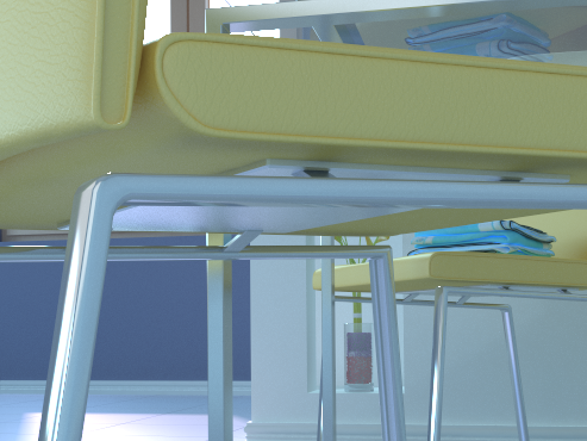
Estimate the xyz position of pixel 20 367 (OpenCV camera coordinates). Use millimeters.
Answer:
(-1270, 683, 4824)

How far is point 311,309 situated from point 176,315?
92.4 inches

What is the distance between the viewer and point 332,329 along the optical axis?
5.13 feet

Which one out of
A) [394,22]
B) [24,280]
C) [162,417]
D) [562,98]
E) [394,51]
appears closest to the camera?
[394,51]

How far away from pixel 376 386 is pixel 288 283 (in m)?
0.43

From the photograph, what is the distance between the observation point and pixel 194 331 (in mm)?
4683

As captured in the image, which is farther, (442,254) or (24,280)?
(24,280)

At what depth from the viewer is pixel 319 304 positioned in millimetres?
2727

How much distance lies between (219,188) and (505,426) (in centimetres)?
197

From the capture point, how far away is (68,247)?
1.27 feet

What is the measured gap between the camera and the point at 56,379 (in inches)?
14.5

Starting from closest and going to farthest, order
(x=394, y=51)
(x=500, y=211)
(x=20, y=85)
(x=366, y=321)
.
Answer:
(x=20, y=85)
(x=394, y=51)
(x=500, y=211)
(x=366, y=321)

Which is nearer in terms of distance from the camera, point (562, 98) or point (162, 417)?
point (562, 98)

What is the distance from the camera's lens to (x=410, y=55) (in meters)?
0.45

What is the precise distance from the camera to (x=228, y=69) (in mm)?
406

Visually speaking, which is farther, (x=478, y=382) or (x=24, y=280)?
(x=24, y=280)

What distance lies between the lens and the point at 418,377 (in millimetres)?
2309

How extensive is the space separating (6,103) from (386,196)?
159 millimetres

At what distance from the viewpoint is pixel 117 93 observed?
39 centimetres

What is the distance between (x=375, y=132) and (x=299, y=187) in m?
0.04

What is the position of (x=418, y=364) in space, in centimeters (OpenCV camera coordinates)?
(27, 31, 231)

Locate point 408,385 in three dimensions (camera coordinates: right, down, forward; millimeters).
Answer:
(253, 362, 2310)

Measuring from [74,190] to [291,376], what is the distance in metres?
1.86
